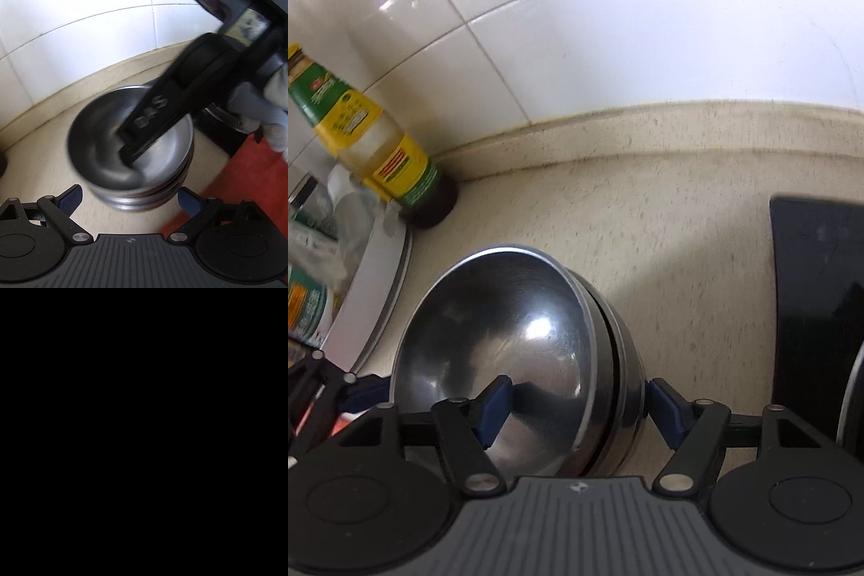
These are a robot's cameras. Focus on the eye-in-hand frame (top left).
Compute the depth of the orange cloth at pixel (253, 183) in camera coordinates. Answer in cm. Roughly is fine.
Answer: 18cm, roughly.
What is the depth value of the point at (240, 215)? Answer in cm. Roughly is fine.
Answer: The depth is 7cm.
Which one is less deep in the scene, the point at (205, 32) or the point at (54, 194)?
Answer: It's the point at (54, 194).
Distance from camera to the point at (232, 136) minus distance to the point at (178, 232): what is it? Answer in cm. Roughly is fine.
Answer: The point at (232, 136) is 17cm farther back.
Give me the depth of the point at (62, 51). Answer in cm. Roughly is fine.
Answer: The point at (62, 51) sits about 25cm away.
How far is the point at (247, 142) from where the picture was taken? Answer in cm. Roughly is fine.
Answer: Estimated at 22cm.
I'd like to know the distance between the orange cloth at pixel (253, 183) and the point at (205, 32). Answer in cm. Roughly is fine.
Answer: Approximately 51cm.
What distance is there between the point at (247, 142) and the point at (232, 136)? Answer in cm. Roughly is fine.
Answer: Just about 3cm.
